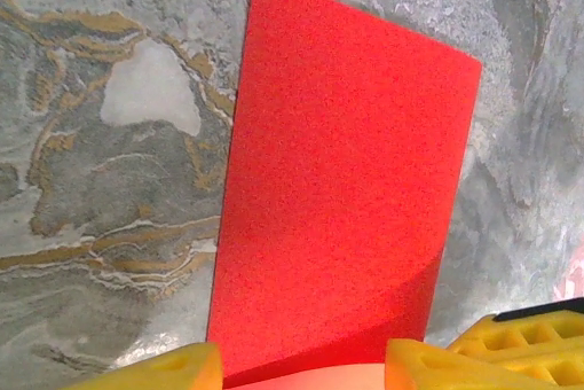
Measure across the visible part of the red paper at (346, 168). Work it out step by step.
Real span ≈ 10.8 cm
Endpoints: (319, 366), (368, 15)
Span in the image = √((368 − 319)² + (366 − 15)²) = 354 px
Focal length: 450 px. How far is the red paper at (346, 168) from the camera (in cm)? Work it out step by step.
Depth = focal length × real span / span in the image = 450 × 10.8 / 354 = 13.7 cm
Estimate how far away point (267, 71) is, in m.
0.108
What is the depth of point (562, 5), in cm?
22.8
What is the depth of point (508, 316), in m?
0.164
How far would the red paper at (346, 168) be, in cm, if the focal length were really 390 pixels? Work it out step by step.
Depth = focal length × real span / span in the image = 390 × 10.8 / 354 = 11.9 cm
